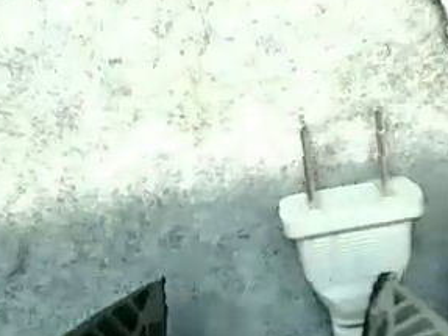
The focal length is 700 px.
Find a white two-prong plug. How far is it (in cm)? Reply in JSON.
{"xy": [352, 230], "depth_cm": 11.9}
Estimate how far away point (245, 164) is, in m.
0.123
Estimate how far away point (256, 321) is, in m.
0.129
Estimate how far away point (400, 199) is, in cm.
11.8
